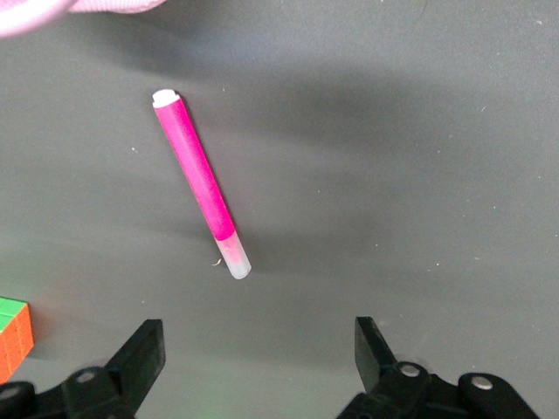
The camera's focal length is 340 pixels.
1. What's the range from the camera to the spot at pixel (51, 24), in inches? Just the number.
6.7
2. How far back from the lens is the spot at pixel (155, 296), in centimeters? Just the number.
27.3
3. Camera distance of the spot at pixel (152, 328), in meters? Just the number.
0.139
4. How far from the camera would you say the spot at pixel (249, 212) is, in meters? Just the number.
0.229
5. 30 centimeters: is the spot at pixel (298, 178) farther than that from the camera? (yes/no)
no
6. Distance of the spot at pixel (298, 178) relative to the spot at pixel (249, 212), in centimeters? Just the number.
4.2
